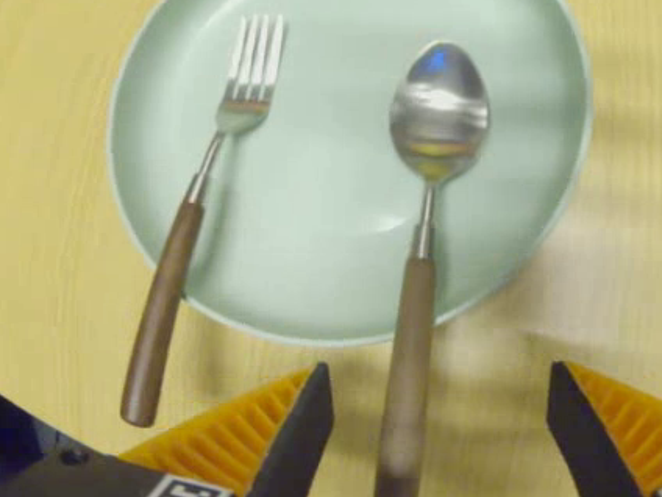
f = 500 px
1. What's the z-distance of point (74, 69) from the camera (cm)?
About 25.9 cm.
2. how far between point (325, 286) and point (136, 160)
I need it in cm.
About 10.6 cm.
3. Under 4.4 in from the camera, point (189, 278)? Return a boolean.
False
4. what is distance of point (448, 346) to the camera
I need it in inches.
About 7.4 in.
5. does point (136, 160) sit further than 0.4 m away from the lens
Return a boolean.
False
